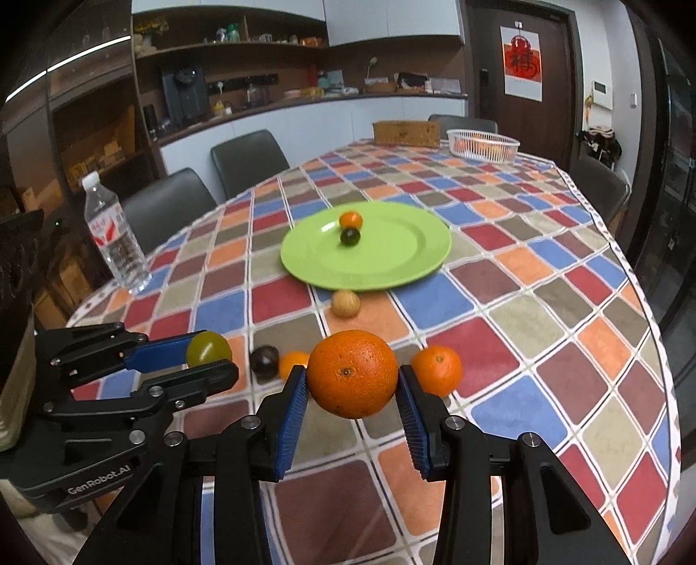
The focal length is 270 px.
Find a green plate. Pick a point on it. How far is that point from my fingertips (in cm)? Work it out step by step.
Where the fingertips would meet: pixel (354, 373), depth ~ 12.9 cm
Green plate: pixel (404, 242), depth ~ 34.5 cm
Forward = object depth - fingertip depth = 34.5 - 12.9 = 21.6 cm
Right of the fingertips ~ 6.8 cm
Down from the fingertips ~ -11.2 cm
Straight-line distance = sqrt(forward**2 + right**2 + down**2) = sqrt(21.6**2 + 6.8**2 + (-11.2)**2) = 25.3 cm
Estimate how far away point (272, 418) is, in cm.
7.9
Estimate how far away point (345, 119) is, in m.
1.724
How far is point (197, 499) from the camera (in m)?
0.052
